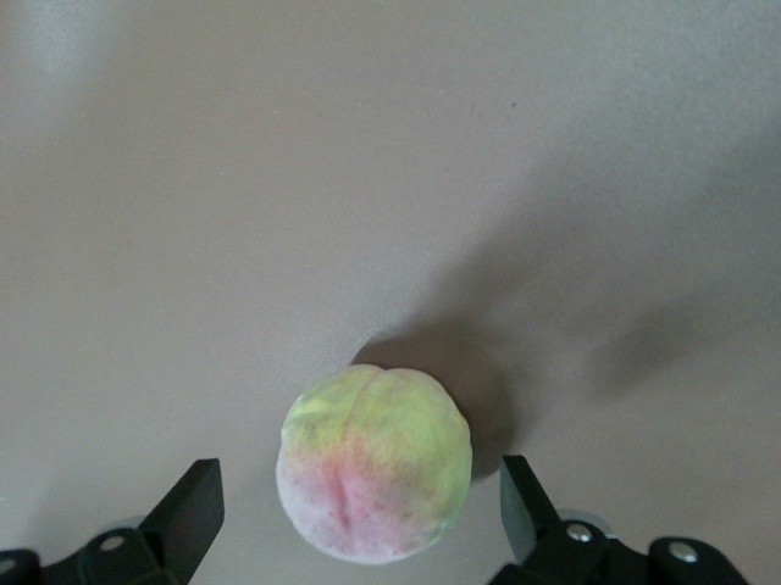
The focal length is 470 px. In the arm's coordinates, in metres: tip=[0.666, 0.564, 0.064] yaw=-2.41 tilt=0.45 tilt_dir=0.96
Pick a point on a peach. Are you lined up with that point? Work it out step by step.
Peach: at (375, 463)
Going straight down, the gripper lands at: (362, 466)
Error right in the image ≈ 0.005 m
Error up in the image ≈ 0.001 m
Image right, in the arm's axes = (cos(yaw), sin(yaw)) = (cos(-2.41), sin(-2.41)) = (-0.744, -0.668)
Image up, in the arm's axes = (-sin(yaw), cos(yaw)) = (0.668, -0.744)
Move = error right × image right + error up × image up = 0.005 × (-0.744, -0.668) + 0.001 × (0.668, -0.744) = (-0.003, -0.004) m
New position = tip + move = (0.666, 0.564) + (-0.003, -0.004) = (0.663, 0.560) m
Distance to move = √((-0.003)² + (-0.004)²) = 0.005 m
Lined up (within 0.02 m)? 0.005 < 0.02, so yes
